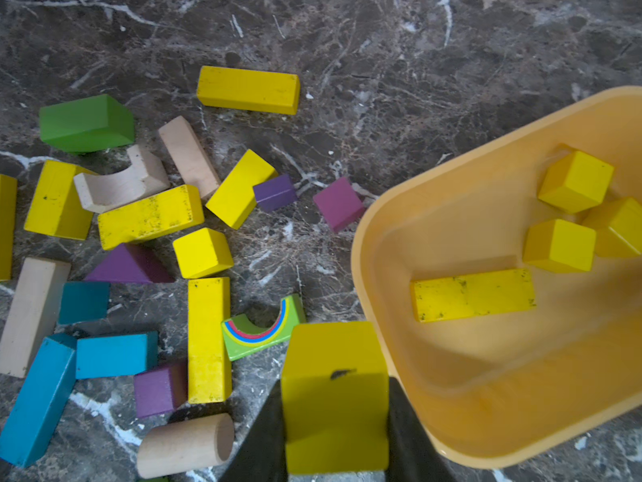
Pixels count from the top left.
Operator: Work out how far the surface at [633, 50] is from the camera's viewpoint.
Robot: About 23.3 cm.
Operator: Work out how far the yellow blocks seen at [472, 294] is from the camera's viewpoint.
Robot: About 20.2 cm.
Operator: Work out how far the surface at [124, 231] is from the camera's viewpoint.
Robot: About 23.8 cm.
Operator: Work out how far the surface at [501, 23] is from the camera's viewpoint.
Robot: About 24.8 cm.
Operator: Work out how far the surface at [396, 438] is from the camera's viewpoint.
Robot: About 7.1 cm.
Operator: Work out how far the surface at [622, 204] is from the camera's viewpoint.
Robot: About 18.6 cm.
